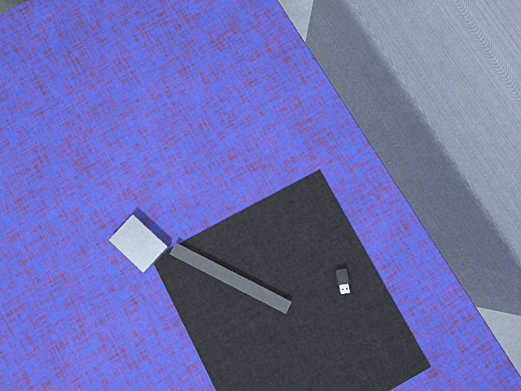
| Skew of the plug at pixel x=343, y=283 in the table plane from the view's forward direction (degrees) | 7 degrees |
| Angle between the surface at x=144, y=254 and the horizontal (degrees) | 0 degrees |
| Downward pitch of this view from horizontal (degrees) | 81 degrees |
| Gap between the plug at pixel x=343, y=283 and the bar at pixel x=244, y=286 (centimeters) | 6 centimeters |
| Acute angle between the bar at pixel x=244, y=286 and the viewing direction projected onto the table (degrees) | 62 degrees |
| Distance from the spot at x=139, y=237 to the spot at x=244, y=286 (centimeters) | 15 centimeters |
